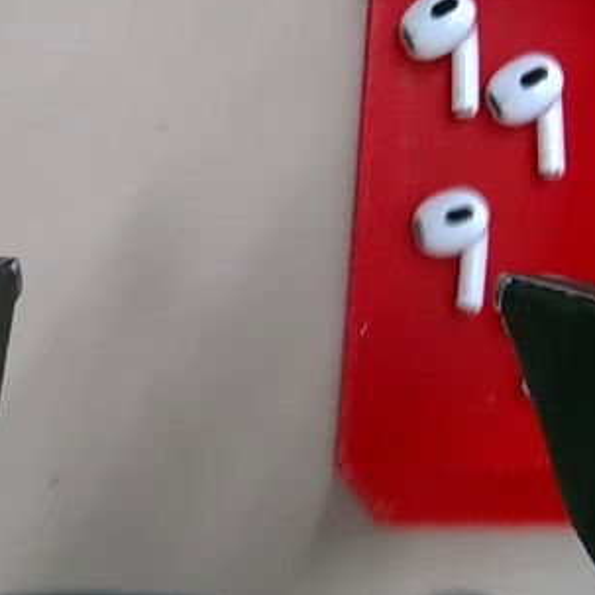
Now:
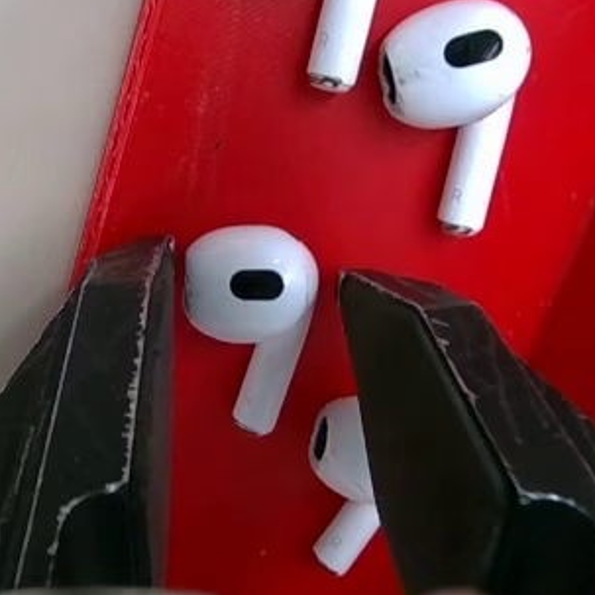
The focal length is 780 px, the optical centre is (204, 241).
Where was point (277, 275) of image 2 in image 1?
[468, 208]
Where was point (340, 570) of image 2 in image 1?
hidden
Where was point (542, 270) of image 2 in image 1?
out of view
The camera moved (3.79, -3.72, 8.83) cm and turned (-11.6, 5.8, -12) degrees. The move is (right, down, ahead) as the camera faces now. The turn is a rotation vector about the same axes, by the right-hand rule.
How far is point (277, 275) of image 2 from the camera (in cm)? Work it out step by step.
Same point in image 1: (468, 208)
Lens distortion: small
With the camera's turn undone = (468, 208) rotated by (11.6, -5.8, 12) degrees = (405, 99)
Disparity in y = 99 - 275 = -176 px
Pixels from centre = 99 - 241 = -142 px
Depth = (focal length · move down - pixels from centre · move ahead) / disparity = (780 · (-3.72) - (-142) · 8.83) / (-176) = (-2901.6 - (-1253.86)) / (-176) = -1647.74 / (-176) = 9.4 cm
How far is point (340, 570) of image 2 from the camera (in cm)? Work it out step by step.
Same point in image 1: hidden, so can't triangulate
Estimated depth ≈ 11.4 cm
